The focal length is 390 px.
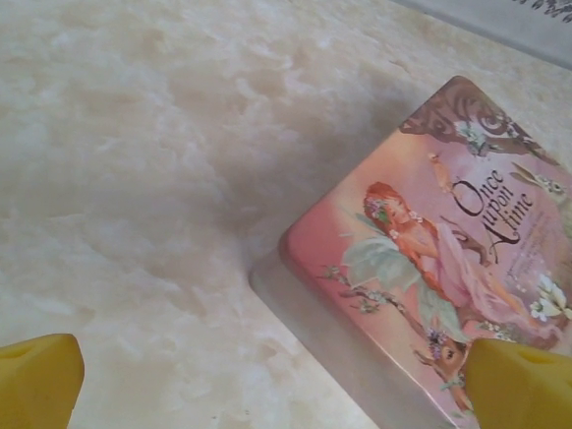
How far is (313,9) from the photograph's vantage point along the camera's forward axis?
43.9 centimetres

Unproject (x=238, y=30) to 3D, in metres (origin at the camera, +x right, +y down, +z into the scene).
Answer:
(-0.048, -0.183, 0.383)

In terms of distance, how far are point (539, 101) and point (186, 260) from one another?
0.52 meters

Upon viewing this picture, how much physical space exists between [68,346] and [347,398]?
22.8cm

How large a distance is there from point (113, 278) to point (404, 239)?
188 millimetres

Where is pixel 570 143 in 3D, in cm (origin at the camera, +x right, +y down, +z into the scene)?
(37.1, -9.3, 51.5)

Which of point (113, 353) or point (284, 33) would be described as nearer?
point (113, 353)

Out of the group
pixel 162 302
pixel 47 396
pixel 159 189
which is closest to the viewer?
pixel 47 396

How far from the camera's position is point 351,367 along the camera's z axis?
0.791ft

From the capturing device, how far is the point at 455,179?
0.908ft

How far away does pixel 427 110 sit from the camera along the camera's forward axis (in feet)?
0.98

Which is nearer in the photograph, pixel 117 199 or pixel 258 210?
pixel 117 199

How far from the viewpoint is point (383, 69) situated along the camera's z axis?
1.442 feet

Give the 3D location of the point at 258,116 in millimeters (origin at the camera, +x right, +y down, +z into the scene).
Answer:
(-25, -88, 348)

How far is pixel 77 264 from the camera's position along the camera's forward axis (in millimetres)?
245

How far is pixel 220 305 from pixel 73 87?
8.09 inches

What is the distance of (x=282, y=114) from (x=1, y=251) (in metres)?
0.24

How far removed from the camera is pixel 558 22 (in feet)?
1.89

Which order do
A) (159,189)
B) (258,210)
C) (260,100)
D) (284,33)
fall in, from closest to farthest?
1. (159,189)
2. (258,210)
3. (260,100)
4. (284,33)

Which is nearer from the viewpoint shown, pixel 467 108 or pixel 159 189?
pixel 159 189

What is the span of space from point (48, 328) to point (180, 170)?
140mm

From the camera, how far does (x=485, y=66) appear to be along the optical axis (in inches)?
20.38

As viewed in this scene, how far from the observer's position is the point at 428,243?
0.800ft
